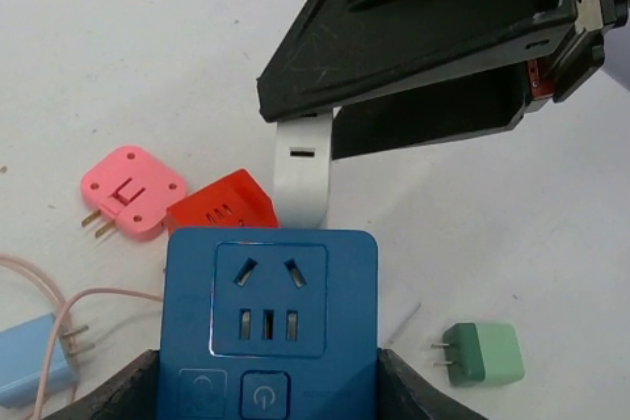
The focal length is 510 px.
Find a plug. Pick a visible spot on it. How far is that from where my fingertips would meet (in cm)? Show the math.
Where the fingertips would meet: at (271, 359), depth ≈ 14.8 cm
Plug: at (129, 188), depth ≈ 36.0 cm
Forward = object depth - fingertip depth = 36.0 - 14.8 = 21.2 cm
Right of the fingertips ≈ -11.2 cm
Down from the fingertips ≈ -8.5 cm
Distance = sqrt(forward^2 + right^2 + down^2) = sqrt(21.2^2 + (-11.2)^2 + (-8.5)^2) = 25.4 cm
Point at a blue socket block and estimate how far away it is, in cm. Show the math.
Position in the image: (269, 335)
Edges: (161, 333), (375, 340)
Size in pixels = sqrt((375 - 161)^2 + (340 - 333)^2) = 214 px
True size ≈ 5.6 cm
Distance = focal length * true size / size in pixels = 510 * 5.6 / 214 = 13.3 cm
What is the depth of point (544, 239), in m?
0.43
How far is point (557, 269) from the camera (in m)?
0.42
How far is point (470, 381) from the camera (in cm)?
34.4
